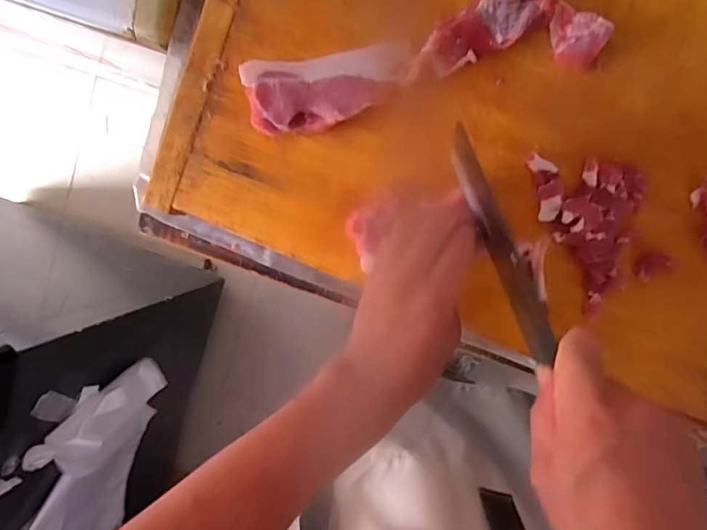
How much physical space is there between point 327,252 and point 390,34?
19.5 centimetres

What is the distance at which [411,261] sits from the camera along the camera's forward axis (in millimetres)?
345

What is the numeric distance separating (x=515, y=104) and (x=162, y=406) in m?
1.210

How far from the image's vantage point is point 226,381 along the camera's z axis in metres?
1.390

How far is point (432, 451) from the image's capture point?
50.7cm

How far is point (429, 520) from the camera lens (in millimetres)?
387

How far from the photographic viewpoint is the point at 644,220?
0.394 meters

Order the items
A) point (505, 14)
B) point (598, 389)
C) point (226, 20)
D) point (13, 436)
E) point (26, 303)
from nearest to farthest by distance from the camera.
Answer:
point (598, 389)
point (505, 14)
point (226, 20)
point (13, 436)
point (26, 303)

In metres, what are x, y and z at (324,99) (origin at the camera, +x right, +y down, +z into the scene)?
(-0.024, -0.135, 0.391)

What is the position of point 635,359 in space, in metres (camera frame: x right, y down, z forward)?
(0.235, 0.079, 0.400)

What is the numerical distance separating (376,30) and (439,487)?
40.2 centimetres

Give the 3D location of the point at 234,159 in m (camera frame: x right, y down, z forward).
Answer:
(-0.110, -0.098, 0.442)

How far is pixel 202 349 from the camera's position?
1317 mm

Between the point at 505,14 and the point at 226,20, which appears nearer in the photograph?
the point at 505,14

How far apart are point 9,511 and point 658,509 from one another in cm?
87.8

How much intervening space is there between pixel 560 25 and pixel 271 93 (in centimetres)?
23.9

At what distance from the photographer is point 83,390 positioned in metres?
0.804

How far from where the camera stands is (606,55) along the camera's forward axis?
388mm

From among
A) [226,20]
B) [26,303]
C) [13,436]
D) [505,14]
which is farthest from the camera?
[26,303]

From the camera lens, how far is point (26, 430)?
73.2 cm

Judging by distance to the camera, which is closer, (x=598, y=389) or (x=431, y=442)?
(x=598, y=389)

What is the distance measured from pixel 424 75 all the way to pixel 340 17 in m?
0.093

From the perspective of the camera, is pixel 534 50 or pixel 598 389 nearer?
pixel 598 389
